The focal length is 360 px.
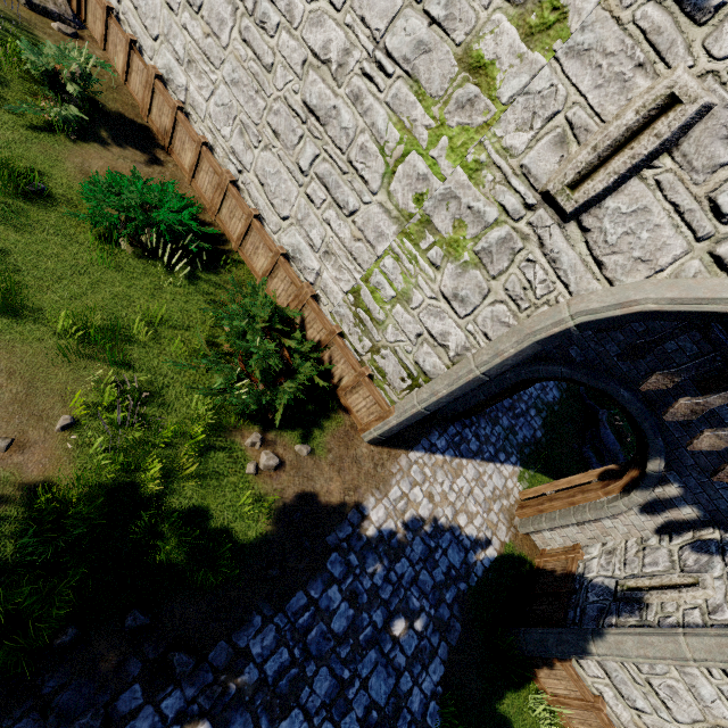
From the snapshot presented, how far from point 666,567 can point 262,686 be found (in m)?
7.13

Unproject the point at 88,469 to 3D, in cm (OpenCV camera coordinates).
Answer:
(-364, 139, 480)

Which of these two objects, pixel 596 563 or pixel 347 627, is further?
pixel 596 563

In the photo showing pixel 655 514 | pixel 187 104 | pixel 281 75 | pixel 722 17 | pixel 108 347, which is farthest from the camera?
pixel 187 104

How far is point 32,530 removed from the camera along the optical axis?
13.4ft

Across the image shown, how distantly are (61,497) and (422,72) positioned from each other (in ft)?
23.7

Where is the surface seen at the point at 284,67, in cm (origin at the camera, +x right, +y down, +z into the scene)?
(-134, -502, 617)

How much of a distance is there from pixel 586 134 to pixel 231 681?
781 centimetres

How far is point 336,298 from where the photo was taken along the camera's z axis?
7.19 meters

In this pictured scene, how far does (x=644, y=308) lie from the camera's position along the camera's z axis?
411cm

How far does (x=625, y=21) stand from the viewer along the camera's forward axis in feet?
11.9

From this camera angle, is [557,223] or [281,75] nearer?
[557,223]

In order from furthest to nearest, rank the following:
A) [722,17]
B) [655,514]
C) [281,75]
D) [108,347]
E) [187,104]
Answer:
[187,104], [655,514], [281,75], [108,347], [722,17]

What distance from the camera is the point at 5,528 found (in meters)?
4.11

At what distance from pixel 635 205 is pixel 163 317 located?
706 centimetres

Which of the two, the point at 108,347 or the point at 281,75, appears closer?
the point at 108,347

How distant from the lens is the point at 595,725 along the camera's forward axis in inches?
260

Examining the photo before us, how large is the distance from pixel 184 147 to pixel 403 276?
6.13m

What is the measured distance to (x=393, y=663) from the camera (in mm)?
5805

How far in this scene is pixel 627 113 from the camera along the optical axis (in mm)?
3756

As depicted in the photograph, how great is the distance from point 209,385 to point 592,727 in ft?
30.1

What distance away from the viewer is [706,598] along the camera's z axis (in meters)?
5.72

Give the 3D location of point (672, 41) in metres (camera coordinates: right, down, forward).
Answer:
(2.97, -3.10, 3.50)
